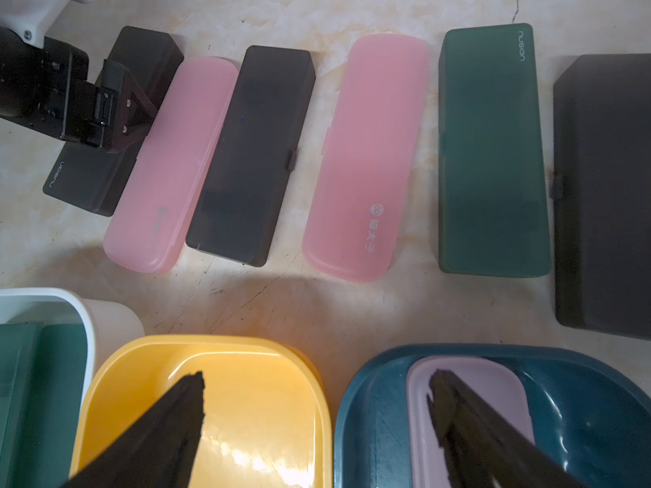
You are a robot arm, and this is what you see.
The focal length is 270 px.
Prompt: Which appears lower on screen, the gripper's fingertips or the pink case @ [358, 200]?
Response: The gripper's fingertips are lower in the camera image.

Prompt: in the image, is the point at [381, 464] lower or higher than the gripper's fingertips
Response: The point at [381, 464] is lower in the image.

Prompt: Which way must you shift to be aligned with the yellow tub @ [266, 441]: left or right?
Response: Hmm, left.

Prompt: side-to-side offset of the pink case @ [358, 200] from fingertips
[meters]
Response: It comes to 0.034m to the right.

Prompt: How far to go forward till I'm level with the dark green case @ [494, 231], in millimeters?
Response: Estimated 127mm.

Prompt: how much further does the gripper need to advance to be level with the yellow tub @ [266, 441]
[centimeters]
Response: I'd say 6.7cm.

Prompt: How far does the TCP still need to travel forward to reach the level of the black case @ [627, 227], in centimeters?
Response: Close to 11.4cm.

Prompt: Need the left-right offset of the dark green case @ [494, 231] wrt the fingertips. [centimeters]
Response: For the dark green case @ [494, 231]: 13.1cm to the right.

